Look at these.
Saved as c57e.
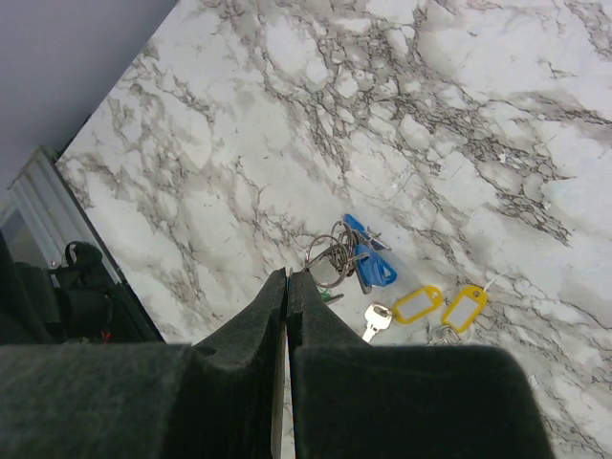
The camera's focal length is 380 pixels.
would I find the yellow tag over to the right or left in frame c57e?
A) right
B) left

A

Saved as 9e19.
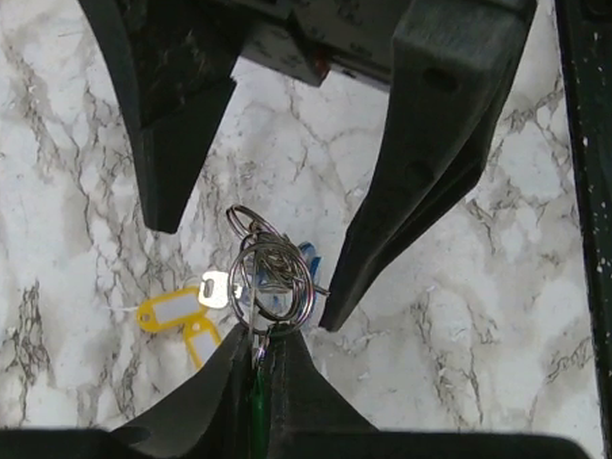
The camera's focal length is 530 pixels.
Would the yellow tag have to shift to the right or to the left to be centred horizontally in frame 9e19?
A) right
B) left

A

